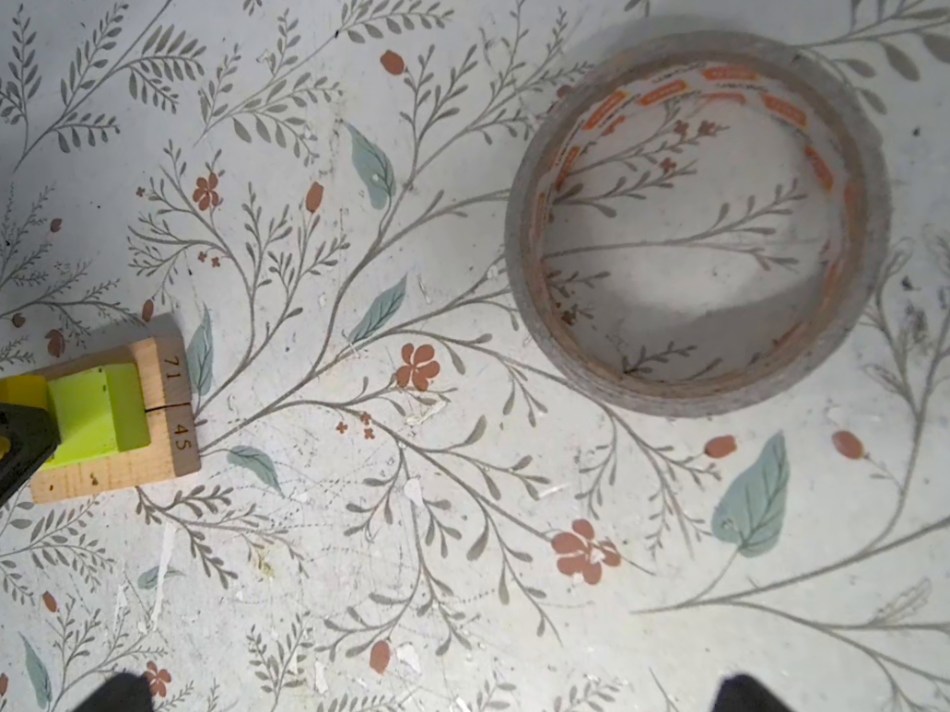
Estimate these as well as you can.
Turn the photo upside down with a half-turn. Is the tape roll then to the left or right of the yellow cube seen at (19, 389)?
left
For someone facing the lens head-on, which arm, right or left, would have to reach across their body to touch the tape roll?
right
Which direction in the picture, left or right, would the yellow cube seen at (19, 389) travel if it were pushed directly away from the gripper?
left
